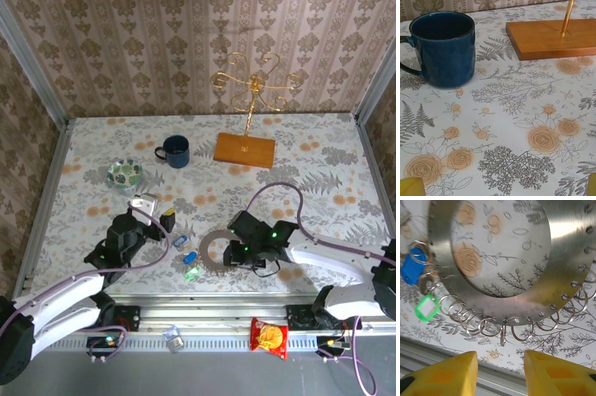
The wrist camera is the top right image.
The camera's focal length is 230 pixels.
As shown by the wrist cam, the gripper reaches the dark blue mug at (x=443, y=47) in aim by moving up.
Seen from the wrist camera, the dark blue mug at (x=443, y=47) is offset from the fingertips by 8 cm left.
